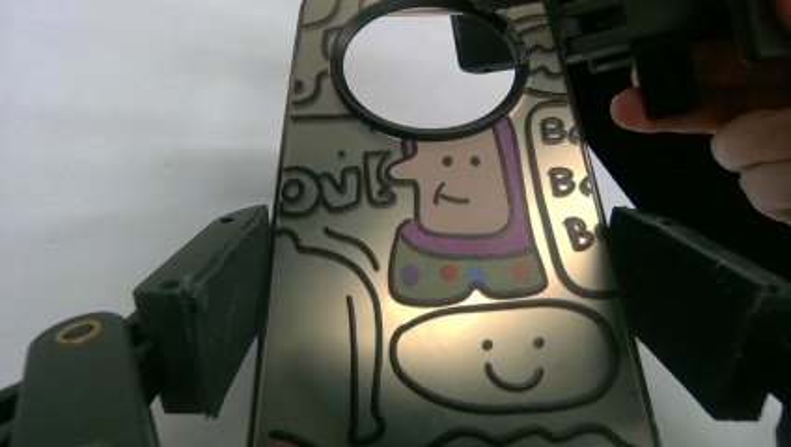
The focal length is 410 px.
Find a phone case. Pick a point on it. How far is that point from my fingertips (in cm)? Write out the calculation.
Where the fingertips would meet: at (431, 230), depth ≈ 11.2 cm
Phone case: at (446, 339), depth ≈ 8.0 cm
Forward = object depth - fingertip depth = 8.0 - 11.2 = -3.2 cm
Right of the fingertips ≈ 0.0 cm
Down from the fingertips ≈ 2.1 cm
Distance = √(forward² + right² + down²) = √((-3.2)² + 0.0² + 2.1²) = 3.8 cm
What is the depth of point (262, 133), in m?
0.18
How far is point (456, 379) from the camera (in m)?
0.08
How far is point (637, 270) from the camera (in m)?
0.09
